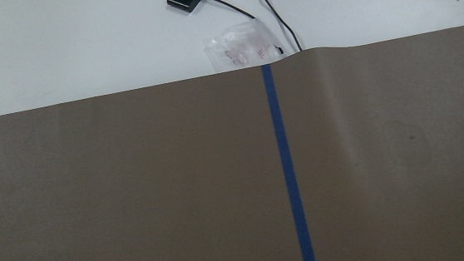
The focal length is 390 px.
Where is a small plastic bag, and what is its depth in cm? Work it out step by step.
Position in the image: (245, 45)
Opposite edges: (210, 59), (273, 36)
Span in pixels = sqrt((273 - 210)^2 + (59 - 36)^2) = 67 px
Physical span ≈ 9.8 cm
Distance from the camera = focal length * physical span / span in pixels = 390 * 9.8 / 67 = 57.0 cm
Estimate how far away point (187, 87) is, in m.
0.420
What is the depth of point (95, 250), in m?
0.354
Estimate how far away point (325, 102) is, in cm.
39.1
